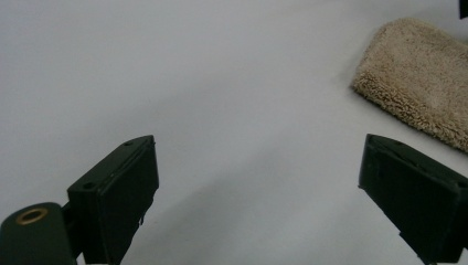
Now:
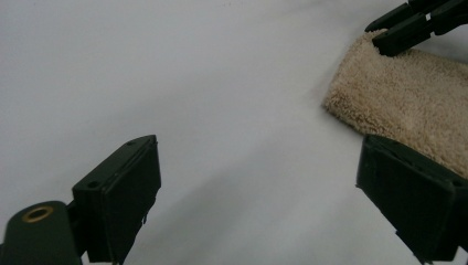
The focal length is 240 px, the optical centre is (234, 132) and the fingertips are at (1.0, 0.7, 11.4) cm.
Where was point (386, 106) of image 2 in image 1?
[412, 86]
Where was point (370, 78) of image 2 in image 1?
[396, 62]
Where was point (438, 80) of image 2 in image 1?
[461, 65]
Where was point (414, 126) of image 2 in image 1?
[439, 104]
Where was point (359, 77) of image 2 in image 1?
[385, 61]
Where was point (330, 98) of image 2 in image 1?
[358, 80]
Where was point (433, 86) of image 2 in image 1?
[456, 71]
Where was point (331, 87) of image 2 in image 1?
[359, 70]
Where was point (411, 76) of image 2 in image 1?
[434, 62]
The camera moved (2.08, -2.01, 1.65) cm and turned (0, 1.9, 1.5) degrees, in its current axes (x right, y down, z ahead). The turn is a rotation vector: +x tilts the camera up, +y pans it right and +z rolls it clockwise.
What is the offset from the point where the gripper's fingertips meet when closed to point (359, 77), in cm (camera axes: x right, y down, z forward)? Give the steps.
In image 1: (385, 61)
Lens distortion: small
Corrected for the turn = (385, 61) rotated by (0, -1.9, -1.5) degrees = (372, 59)
Disparity in y = 59 − 77 = -18 px
Pixels from centre = 59 − 132 = -73 px
Depth = (focal length × move down − pixels from centre × move ahead) ÷ disparity = (240 × (-2.01) − (-73) × 1.65) ÷ (-18) = (-482.4 − (-120.45)) ÷ (-18) = -361.95 ÷ (-18) = 20.1 cm
Right of the camera = (x − centre x) × depth ÷ focal length = (359 − 234) × 20.1 ÷ 240 = 10.5 cm
Down from the camera = (y − centre y) × depth ÷ focal length = (77 − 132) × 20.1 ÷ 240 = -4.6 cm
From the fingertips = (right, down, depth) − fingertips = (10.5, -4.6, 20.1) − (1.0, 0.7, 11.4) = (9.5, -5.3, 8.7) cm
If I closed now, would that point be between the fingertips? no
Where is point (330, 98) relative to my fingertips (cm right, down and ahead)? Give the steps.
In image 1: (358, 80)
Lens distortion: small
Corrected for the turn = (358, 80) rotated by (0, -1.9, -1.5) degrees = (347, 78)
Disparity in y = 78 − 98 = -20 px
Pixels from centre = 78 − 132 = -54 px
Depth = (focal length × move down − pixels from centre × move ahead) ÷ disparity = (240 × (-2.01) − (-54) × 1.65) ÷ (-20) = (-482.4 − (-89.1)) ÷ (-20) = -393.3 ÷ (-20) = 19.7 cm
Right of the camera = (x − centre x) × depth ÷ focal length = (330 − 234) × 19.7 ÷ 240 = 7.9 cm
Down from the camera = (y − centre y) × depth ÷ focal length = (98 − 132) × 19.7 ÷ 240 = -2.8 cm
From the fingertips = (right, down, depth) − fingertips = (7.9, -2.8, 19.7) − (1.0, 0.7, 11.4) = (6.9, -3.5, 8.3) cm
If I closed now, would that point be between the fingertips? no
